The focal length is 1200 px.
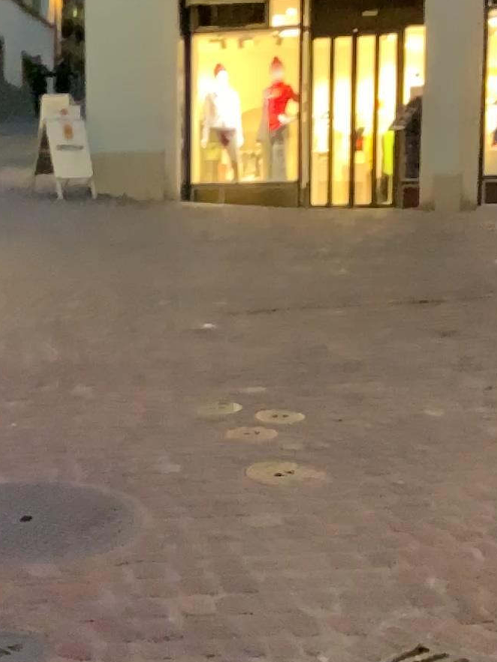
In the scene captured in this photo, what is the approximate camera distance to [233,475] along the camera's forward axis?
3.96m

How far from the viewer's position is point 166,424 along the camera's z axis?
14.8 ft

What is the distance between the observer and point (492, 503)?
12.2ft

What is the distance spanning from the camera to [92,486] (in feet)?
12.5

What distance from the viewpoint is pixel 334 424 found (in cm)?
456
